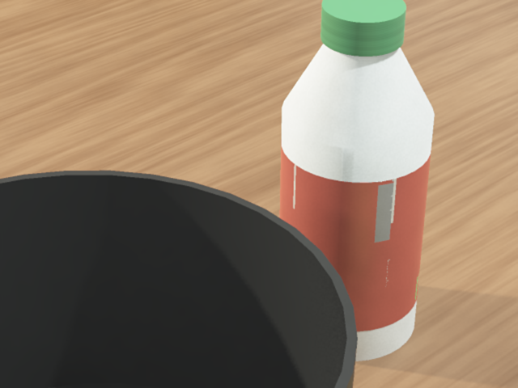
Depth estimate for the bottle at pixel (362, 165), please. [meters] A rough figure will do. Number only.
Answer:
0.45
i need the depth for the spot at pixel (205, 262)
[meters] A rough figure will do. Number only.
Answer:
0.43
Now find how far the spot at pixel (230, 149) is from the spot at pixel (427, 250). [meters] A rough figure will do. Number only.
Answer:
0.13
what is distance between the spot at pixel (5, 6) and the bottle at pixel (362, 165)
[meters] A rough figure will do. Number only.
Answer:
0.40
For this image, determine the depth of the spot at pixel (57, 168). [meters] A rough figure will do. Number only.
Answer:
0.62
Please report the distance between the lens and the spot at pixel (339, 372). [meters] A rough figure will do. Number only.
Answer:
0.37
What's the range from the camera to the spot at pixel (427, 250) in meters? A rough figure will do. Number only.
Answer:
0.56
